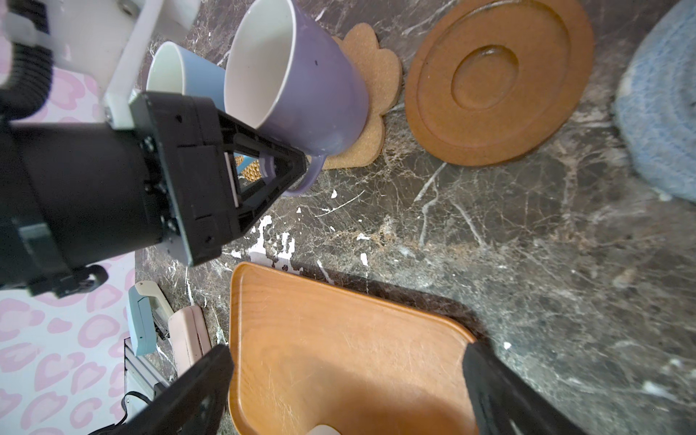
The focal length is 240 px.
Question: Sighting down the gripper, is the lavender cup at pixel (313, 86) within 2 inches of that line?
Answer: No.

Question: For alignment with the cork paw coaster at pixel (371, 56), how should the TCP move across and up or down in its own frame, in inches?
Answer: 1.0 inches right; 4.3 inches up.

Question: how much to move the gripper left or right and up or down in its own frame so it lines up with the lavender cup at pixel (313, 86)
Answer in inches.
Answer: 0.7 inches left; 3.4 inches up.

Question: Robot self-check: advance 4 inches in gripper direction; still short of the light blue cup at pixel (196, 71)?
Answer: Yes.

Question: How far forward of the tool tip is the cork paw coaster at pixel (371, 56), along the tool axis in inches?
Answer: 7.5 inches.

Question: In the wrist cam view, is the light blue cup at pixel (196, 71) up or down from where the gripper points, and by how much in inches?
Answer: 3.9 inches up.

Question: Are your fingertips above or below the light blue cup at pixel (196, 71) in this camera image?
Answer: Below.

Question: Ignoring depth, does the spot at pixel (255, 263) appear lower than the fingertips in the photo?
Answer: No.

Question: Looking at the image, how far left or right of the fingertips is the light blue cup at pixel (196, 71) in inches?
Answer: 4.8 inches left.

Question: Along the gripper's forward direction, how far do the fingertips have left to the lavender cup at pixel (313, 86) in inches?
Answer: 4.4 inches.

